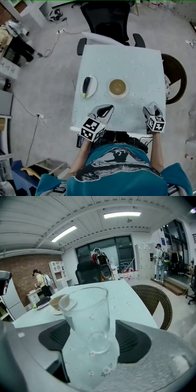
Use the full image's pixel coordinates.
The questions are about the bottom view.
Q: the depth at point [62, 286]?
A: 9 feet
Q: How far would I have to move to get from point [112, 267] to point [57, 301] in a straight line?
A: 10 feet
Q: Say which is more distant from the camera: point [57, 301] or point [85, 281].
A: point [85, 281]
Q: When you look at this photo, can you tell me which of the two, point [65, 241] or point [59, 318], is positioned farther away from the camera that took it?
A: point [65, 241]
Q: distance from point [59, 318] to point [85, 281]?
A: 3 feet
